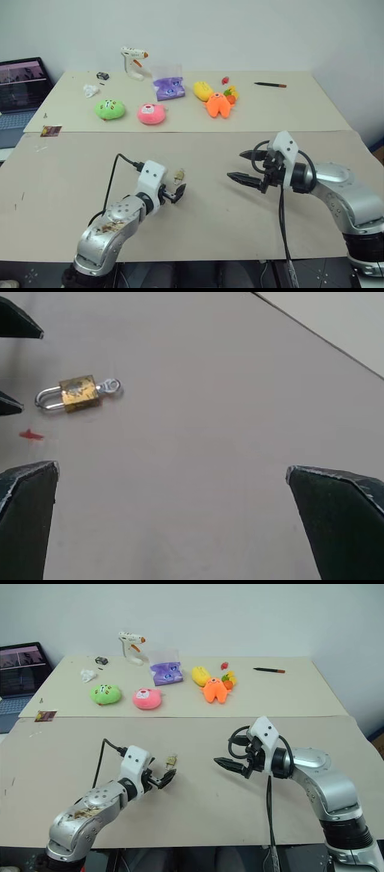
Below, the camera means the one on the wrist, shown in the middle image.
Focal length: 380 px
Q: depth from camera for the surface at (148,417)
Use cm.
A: 25.4
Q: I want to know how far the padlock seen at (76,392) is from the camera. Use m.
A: 0.255
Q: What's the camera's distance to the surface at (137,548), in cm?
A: 19.7
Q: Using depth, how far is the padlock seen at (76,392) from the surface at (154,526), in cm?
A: 11.0
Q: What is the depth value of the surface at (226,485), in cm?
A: 22.3
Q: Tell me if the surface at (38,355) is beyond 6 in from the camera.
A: yes
